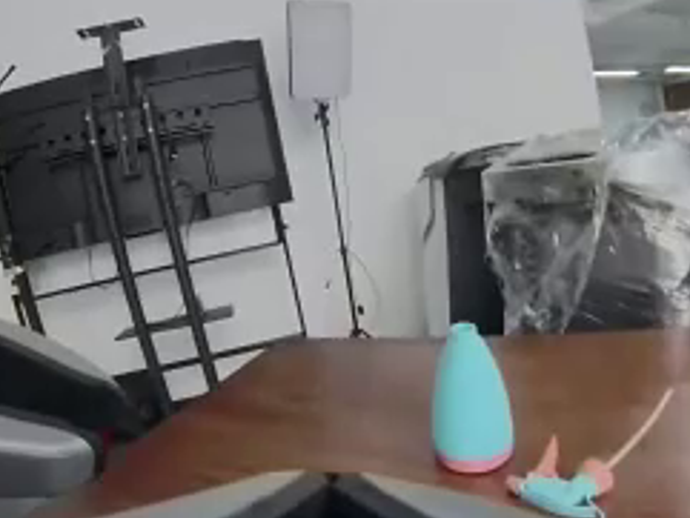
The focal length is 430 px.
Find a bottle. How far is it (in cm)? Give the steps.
Location: (476, 436)
Endpoints: (433, 399), (508, 399)
Size in pixels = 508 - 433 = 75 px
Real size ≈ 7.1 cm
Distance = focal length × real size / size in pixels = 430 × 7.1 / 75 = 40.7 cm
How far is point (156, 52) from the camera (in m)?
1.579
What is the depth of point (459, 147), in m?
2.030
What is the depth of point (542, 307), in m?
0.858
